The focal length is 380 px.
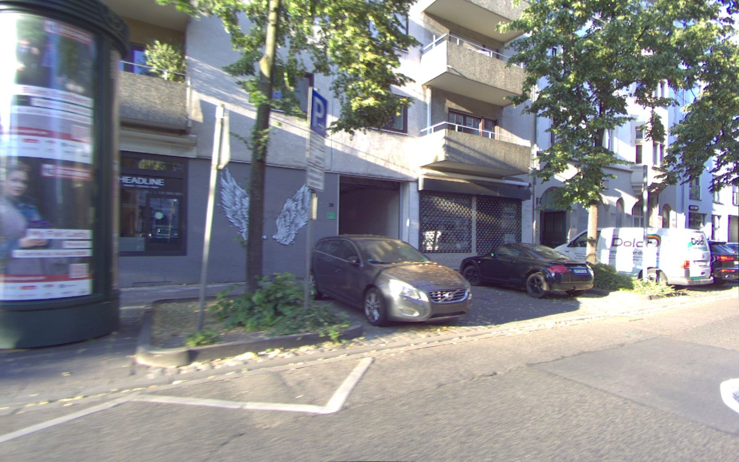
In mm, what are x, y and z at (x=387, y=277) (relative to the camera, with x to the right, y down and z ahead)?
(246, 685, 6278)

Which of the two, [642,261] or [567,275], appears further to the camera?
[642,261]

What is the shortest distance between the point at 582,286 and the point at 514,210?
7.56 metres

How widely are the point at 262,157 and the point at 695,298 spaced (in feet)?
36.5

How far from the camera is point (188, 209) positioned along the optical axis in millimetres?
10493

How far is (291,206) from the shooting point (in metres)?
12.0

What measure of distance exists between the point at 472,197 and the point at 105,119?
1337cm

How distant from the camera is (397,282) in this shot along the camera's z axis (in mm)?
6123

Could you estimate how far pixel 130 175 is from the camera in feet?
32.1

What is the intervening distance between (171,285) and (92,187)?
5.60m

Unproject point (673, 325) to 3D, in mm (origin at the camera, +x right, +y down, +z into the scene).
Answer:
(5370, 1566, 6753)

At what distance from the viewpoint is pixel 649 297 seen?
32.1ft

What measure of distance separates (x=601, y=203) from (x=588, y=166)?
39.3ft

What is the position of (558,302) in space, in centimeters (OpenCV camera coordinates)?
(436, 154, 889)

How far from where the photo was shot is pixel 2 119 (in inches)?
181

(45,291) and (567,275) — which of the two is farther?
(567,275)

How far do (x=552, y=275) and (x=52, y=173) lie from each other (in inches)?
390

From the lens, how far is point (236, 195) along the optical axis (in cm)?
1117

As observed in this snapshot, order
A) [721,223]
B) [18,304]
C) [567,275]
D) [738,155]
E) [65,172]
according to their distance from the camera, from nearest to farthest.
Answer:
[18,304], [65,172], [567,275], [738,155], [721,223]

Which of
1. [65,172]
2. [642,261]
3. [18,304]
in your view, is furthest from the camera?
[642,261]

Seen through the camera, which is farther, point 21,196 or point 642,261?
point 642,261

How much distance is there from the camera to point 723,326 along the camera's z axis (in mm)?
6559

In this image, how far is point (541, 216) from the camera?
68.5 feet
